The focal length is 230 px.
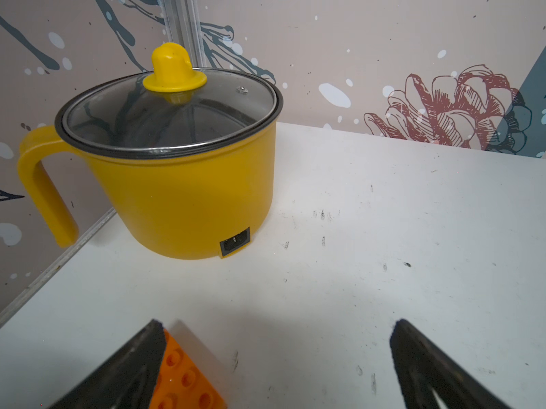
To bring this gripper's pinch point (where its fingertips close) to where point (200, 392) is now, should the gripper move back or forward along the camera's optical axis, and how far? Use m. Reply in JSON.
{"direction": "forward", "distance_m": 0.047}

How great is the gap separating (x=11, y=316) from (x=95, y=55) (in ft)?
0.894

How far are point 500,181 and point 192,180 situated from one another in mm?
415

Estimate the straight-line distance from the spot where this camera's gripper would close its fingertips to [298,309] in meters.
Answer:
0.109

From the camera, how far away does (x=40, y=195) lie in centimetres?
17.2

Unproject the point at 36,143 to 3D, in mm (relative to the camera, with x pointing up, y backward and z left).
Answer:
(40, -162, 165)

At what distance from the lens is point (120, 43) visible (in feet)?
1.022

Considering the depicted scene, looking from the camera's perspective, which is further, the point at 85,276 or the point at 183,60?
the point at 85,276

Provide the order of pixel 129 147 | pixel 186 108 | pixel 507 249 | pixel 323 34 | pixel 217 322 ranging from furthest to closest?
pixel 323 34 → pixel 507 249 → pixel 217 322 → pixel 186 108 → pixel 129 147

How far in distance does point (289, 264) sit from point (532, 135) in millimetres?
477

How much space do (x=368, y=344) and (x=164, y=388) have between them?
0.474ft

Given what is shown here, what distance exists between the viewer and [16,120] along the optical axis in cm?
21.8

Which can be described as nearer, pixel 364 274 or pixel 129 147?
pixel 129 147

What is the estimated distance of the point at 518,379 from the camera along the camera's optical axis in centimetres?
16.3

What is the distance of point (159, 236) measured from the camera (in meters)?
0.197

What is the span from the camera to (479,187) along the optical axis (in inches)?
12.28

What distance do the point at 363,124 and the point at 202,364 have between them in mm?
432

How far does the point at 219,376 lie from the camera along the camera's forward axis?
16.6cm

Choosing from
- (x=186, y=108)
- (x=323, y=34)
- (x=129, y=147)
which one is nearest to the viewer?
(x=129, y=147)

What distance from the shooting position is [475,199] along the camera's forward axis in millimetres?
296

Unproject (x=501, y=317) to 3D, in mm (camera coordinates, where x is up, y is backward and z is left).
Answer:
(-90, -193, -194)

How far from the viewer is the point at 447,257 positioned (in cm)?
23.4

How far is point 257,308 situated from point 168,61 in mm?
196

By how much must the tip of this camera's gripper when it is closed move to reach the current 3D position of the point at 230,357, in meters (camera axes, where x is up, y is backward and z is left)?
(-0.058, -0.077, 0.033)

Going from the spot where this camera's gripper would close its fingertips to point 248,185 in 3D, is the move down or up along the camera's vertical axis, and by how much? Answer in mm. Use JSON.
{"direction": "up", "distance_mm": 63}

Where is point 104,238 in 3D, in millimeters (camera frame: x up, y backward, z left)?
(-33, -247, 178)

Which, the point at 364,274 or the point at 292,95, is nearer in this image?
the point at 364,274
